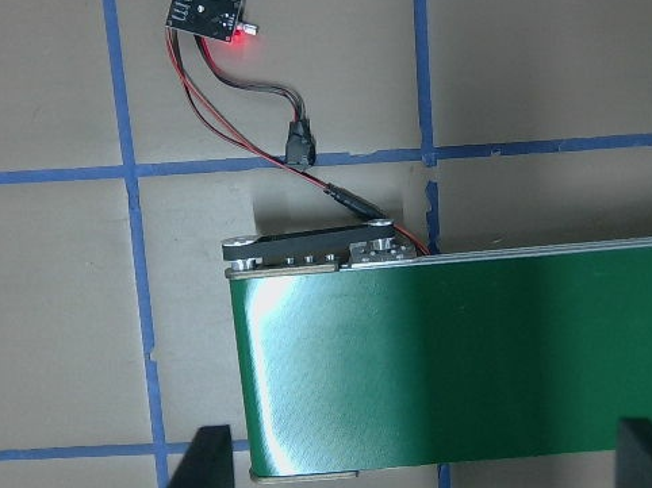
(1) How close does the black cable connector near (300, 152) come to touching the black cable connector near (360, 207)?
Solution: 2.1 cm
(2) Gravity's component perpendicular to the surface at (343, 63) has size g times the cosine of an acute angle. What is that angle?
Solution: 0 degrees
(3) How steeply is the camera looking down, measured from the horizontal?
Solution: 78 degrees
